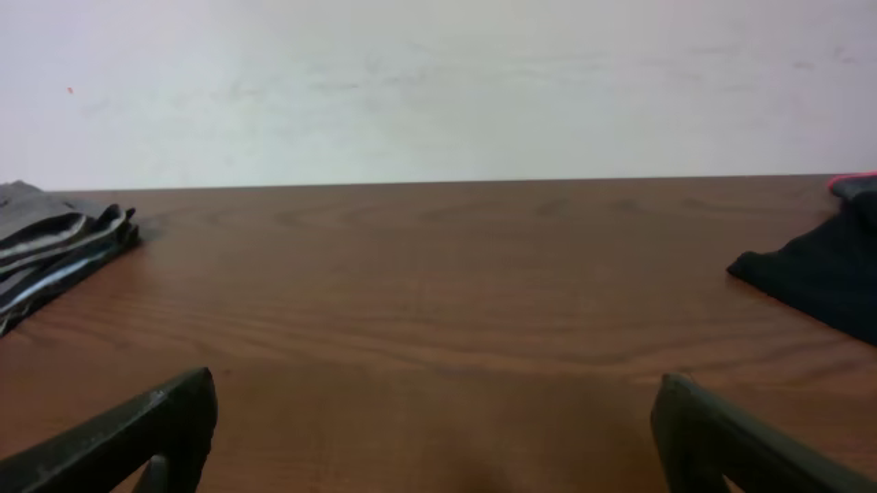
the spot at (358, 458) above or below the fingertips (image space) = Below.
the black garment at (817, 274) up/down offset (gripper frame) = Down: 10.1 cm.
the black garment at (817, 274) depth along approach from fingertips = 24.9 cm.
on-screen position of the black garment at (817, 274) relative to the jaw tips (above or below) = Above.
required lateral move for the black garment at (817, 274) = Right.
